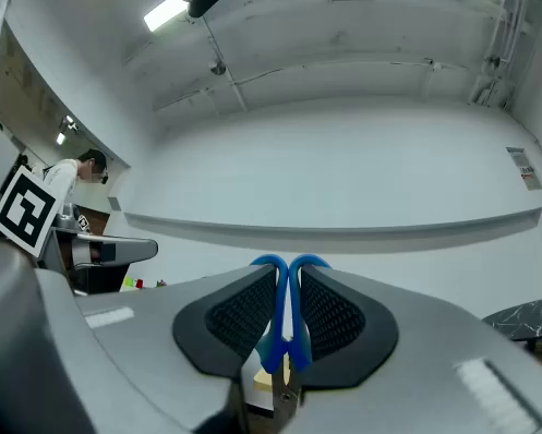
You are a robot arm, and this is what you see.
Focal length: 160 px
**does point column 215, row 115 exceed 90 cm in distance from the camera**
yes

